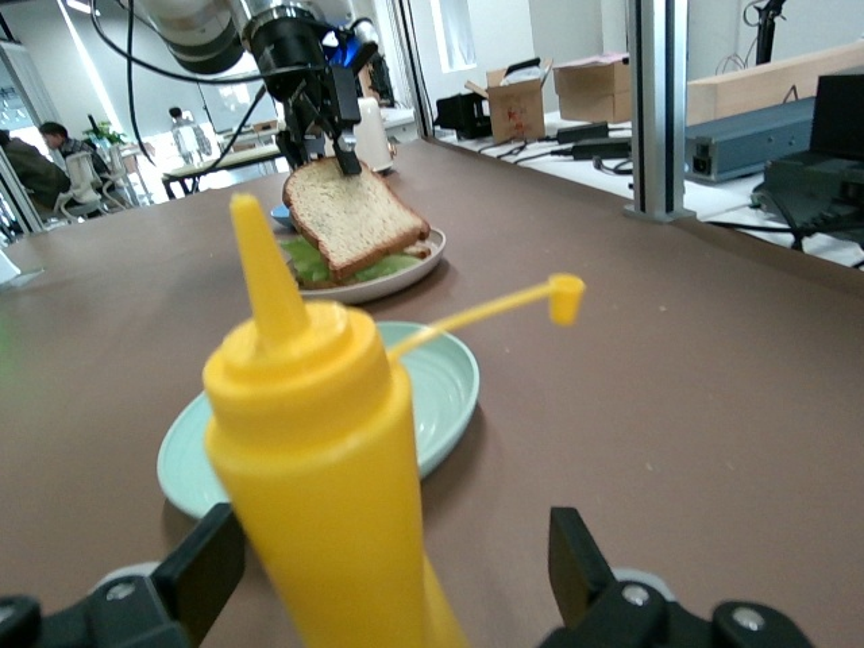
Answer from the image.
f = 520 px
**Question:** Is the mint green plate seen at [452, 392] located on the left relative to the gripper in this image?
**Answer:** Nope

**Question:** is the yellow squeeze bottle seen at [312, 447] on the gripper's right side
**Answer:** Nope

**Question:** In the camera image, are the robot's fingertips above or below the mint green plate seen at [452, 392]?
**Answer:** The robot's fingertips appear below the mint green plate seen at [452, 392] in the camera image.

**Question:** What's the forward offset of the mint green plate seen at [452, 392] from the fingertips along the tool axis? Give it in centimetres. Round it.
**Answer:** Roughly 17 centimetres ahead of the tips.

